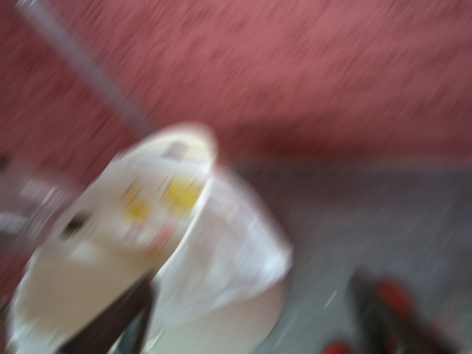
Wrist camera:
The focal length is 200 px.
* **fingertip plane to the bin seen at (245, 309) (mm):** 91
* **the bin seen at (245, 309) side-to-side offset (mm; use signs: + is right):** -7
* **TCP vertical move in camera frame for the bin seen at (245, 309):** down
